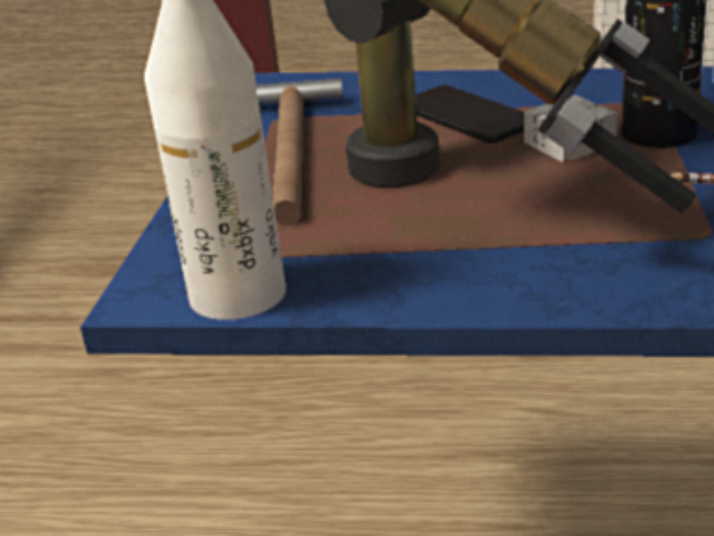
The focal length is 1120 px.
Question: Estimate the distance that separates the phone at (469,114) and the hammer at (292,136). Round it.
Answer: roughly 19cm

Question: From the camera, how far is the bottle at (209,134)? Round it.
Answer: roughly 80cm

Question: How far is the hammer at (292,136) from where the picture was taken? Round it.
Answer: roughly 111cm

